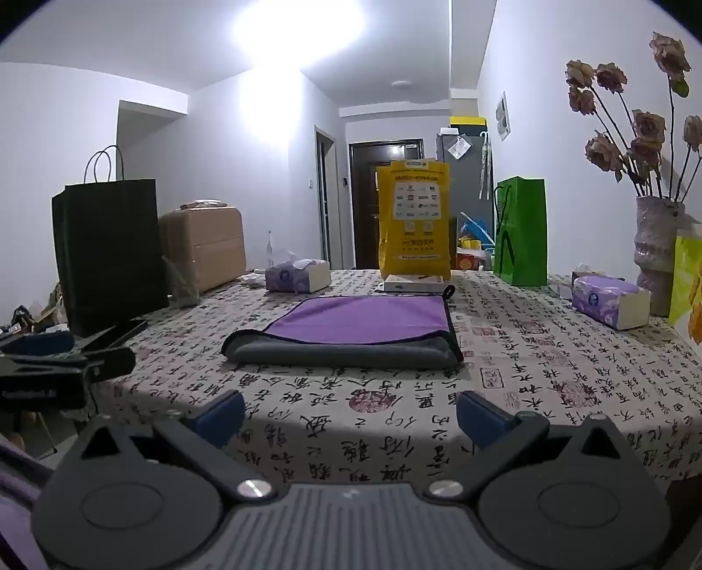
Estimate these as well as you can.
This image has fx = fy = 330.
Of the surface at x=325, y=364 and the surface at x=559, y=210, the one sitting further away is the surface at x=559, y=210.
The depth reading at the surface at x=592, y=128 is 30 in.
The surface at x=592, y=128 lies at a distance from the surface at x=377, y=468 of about 49 in.
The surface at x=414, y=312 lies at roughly 21 in from the camera.
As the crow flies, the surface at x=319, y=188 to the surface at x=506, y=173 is 90 in.
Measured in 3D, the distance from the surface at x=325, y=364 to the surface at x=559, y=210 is 56 in.
